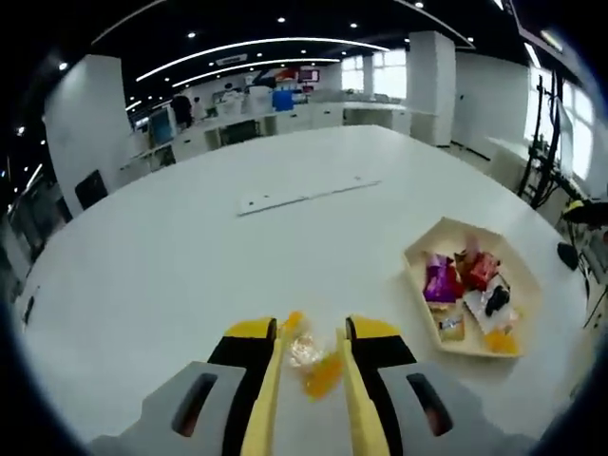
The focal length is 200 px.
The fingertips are 72 mm off the table.
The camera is 190 mm above the table.
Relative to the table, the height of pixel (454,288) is 24 mm.
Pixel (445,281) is 28 mm above the table.
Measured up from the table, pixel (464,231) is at 25 mm.
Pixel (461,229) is 27 mm above the table.
